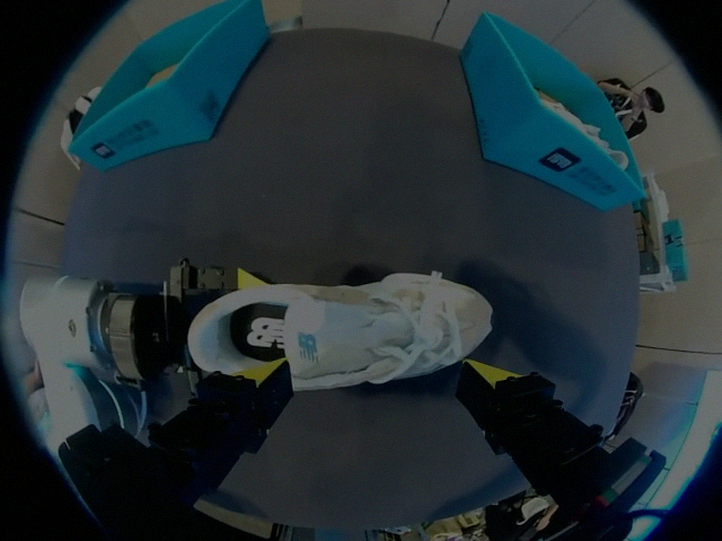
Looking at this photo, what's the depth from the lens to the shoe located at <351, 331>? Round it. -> 17 centimetres
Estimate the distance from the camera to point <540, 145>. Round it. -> 23 centimetres
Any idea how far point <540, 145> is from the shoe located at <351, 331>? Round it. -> 33 centimetres
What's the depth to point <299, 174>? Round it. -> 26 centimetres
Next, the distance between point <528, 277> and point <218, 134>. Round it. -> 51 centimetres
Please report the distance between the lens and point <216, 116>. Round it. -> 23 centimetres
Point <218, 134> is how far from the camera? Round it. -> 25 centimetres
